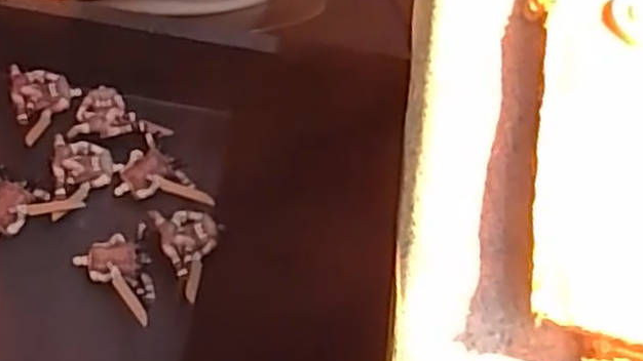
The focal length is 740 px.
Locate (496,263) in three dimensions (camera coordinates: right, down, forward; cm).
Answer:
(6.4, 3.2, 29.0)

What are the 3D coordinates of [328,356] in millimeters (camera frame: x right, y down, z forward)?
(5, 140, 588)

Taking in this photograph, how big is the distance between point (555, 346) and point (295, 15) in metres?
0.477

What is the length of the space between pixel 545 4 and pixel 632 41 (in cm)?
3.7

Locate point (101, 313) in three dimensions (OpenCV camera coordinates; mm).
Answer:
(-168, 101, 541)

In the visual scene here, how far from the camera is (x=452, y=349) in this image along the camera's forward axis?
27.1 centimetres

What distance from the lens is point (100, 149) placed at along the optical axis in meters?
0.599

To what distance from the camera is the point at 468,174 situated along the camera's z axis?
0.308 metres

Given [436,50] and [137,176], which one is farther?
[137,176]

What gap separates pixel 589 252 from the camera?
285mm

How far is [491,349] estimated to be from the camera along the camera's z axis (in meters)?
0.274

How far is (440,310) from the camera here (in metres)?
0.278

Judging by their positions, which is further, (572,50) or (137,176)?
(137,176)

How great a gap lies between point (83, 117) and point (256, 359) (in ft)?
0.812

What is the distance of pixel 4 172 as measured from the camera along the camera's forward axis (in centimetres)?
56.1

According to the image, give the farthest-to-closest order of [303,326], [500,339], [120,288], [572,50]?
[303,326]
[120,288]
[572,50]
[500,339]

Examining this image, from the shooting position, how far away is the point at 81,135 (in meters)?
0.596

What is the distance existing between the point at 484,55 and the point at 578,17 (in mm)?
40

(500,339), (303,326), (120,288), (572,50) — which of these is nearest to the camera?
(500,339)

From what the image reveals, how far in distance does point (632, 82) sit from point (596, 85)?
0.016 meters

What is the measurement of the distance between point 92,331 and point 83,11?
0.252 m

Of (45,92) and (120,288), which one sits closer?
(120,288)

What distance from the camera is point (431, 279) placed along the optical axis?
0.929ft
